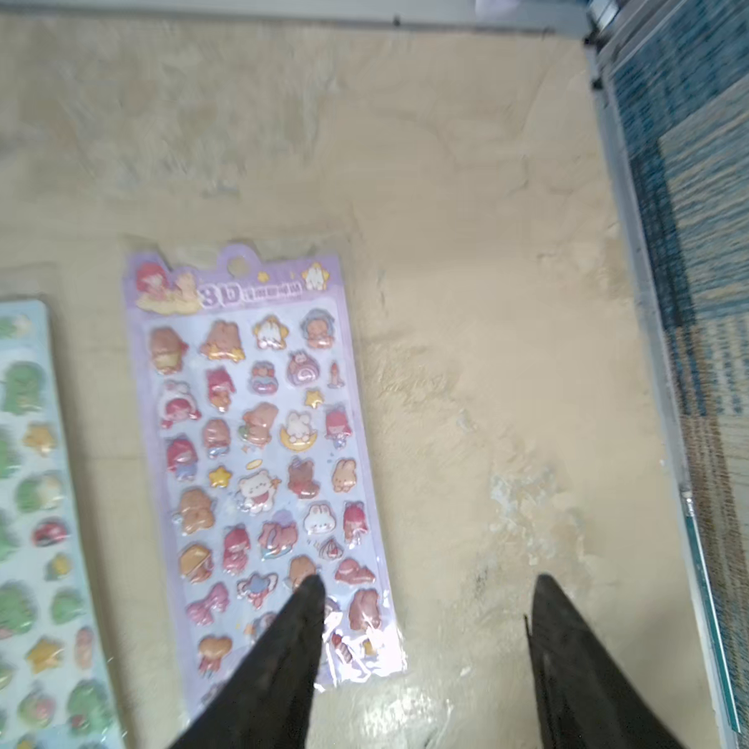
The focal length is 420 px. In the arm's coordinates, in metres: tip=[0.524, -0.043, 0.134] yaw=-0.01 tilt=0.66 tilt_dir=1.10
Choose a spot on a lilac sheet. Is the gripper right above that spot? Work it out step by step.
Lilac sheet: pixel (264, 467)
Spot straight below the gripper: (352, 508)
Offset right in the picture ~ -0.042 m
Offset up in the picture ~ 0.021 m
Picture right, in the arm's axes = (cos(yaw), sin(yaw)) = (cos(-0.01), sin(-0.01)) = (1.000, -0.010)
Picture up, in the arm's axes = (-sin(yaw), cos(yaw)) = (0.010, 1.000)
Move = offset right * picture right + offset up * picture up = -0.042 * (1.000, -0.010) + 0.021 * (0.010, 1.000) = (-0.042, 0.021) m
Goal = tip + move = (0.524, -0.043) + (-0.042, 0.021) = (0.482, -0.022) m
Distance to move = sqrt((-0.042)**2 + 0.021**2) = 0.047 m
Lined up (within 0.02 m)? 0.047 >= 0.02, so no
